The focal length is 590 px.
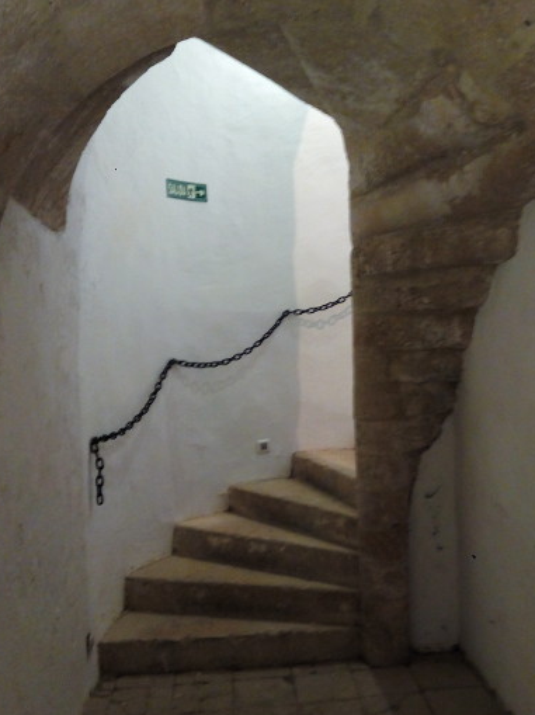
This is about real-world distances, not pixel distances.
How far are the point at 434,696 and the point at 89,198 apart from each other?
2.29 m

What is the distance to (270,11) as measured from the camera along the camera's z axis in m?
1.26

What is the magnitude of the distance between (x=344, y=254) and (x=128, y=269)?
147 cm

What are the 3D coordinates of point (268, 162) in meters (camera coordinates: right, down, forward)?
(0.01, -1.17, 3.55)

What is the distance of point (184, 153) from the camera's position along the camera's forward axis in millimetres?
3167

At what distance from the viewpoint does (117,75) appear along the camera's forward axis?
4.51 ft

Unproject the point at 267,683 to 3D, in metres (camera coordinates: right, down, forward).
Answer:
(0.00, 1.26, 2.25)

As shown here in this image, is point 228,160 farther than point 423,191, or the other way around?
point 228,160

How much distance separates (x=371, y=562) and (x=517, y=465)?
0.81 metres

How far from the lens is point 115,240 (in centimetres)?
260

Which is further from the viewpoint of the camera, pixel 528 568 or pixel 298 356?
pixel 298 356

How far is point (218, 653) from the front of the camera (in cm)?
235

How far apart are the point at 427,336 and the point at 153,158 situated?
5.52 ft

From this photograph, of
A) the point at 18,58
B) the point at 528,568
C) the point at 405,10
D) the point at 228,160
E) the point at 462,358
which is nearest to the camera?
the point at 18,58

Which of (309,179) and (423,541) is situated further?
(309,179)

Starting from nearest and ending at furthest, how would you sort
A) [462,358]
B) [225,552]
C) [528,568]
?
[528,568] < [462,358] < [225,552]

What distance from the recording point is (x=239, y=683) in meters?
2.26

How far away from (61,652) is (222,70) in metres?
3.06

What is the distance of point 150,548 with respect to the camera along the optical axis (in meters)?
2.83

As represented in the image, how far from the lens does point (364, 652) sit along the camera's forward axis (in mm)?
2364

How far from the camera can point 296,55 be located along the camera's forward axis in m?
1.50

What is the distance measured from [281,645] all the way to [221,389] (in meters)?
1.42

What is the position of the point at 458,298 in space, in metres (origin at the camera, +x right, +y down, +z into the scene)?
(0.66, -0.20, 2.00)
